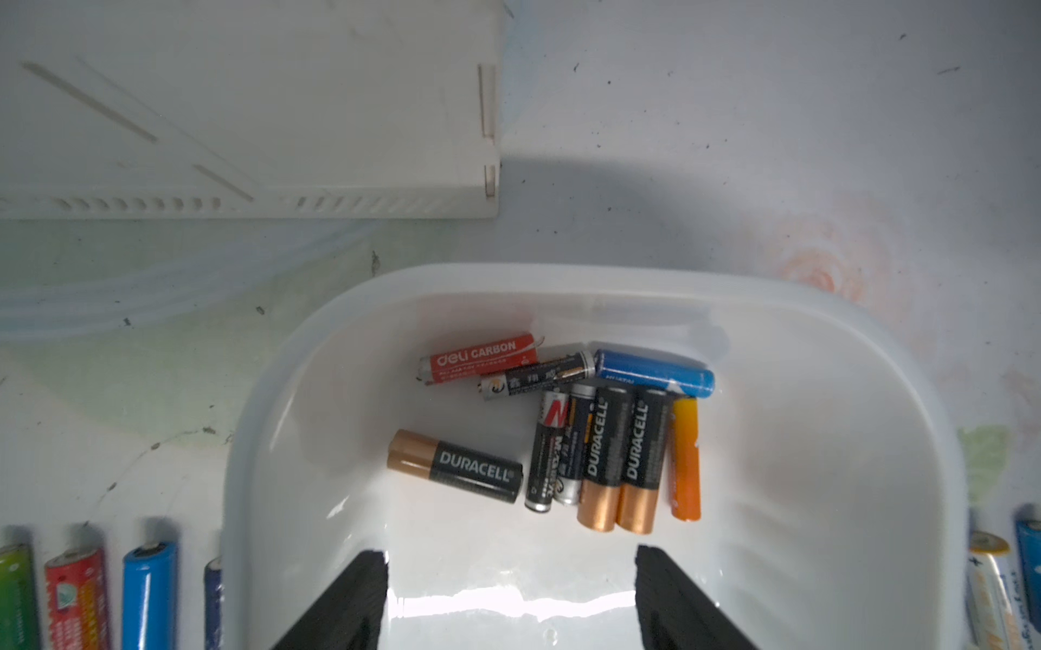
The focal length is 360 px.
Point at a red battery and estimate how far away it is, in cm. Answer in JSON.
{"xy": [500, 355], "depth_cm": 12.9}
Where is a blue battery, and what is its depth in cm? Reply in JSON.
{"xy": [619, 366], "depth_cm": 13.1}
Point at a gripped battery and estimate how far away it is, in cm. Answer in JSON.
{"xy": [569, 369], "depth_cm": 13.2}
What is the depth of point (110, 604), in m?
0.14
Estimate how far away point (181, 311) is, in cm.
13.8
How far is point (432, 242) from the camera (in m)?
0.14
